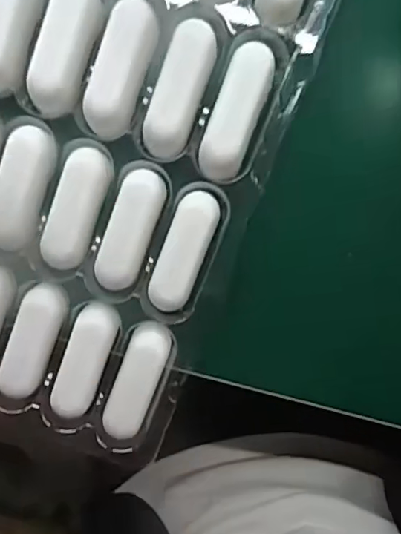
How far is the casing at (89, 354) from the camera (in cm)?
28.0
